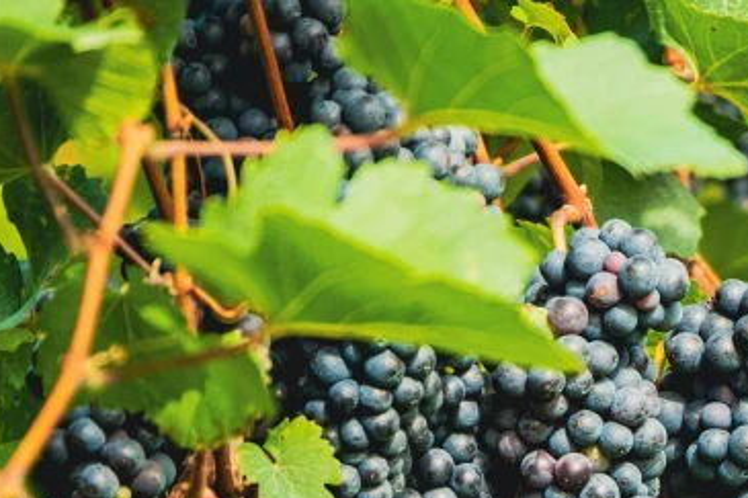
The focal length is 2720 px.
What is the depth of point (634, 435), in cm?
99.0
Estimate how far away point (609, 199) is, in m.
1.11
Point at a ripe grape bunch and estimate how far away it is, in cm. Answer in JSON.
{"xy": [595, 437], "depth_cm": 98.5}
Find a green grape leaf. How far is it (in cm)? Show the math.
Position in the image: (365, 255)
Endpoints: (144, 230), (574, 357)
Size in pixels = √((574 − 144)² + (357 − 230)²) = 448 px
True size ≈ 14.6 cm
Distance from the camera = focal length × true size / size in pixels = 2720 × 14.6 / 448 = 88.6 cm
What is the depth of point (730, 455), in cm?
100.3
